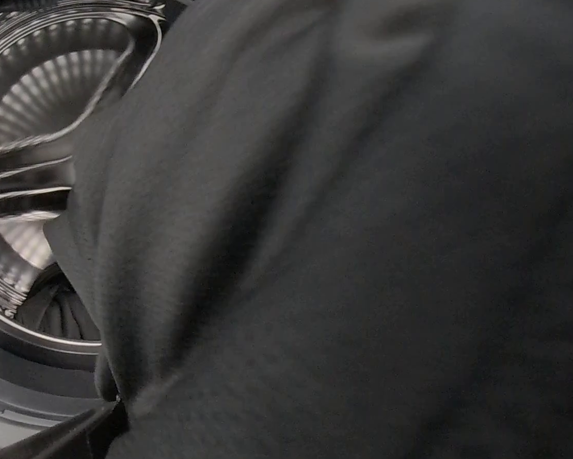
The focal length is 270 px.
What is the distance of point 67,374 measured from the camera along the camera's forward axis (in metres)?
0.134

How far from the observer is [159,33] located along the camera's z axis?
351mm

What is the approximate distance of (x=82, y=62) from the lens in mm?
297

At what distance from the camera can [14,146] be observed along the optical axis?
9.67 inches

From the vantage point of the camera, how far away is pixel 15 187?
0.256 metres

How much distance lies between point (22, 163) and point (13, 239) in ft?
0.381

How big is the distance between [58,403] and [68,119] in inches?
14.10

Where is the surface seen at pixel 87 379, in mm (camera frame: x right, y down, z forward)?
(-146, 108, 144)

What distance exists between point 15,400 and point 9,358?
1.32 inches

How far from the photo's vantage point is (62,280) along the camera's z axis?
11.20 inches

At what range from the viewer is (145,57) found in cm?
34.8

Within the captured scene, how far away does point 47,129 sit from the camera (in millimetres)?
271

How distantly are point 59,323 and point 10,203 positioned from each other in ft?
0.633

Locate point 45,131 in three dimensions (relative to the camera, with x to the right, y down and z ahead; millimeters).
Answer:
(-317, -149, 270)

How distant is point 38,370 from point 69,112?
34.1 cm

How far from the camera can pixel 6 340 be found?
4.55 inches

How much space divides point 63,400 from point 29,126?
36.2 cm

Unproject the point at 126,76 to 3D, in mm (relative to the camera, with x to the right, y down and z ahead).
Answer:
(-227, -239, 333)
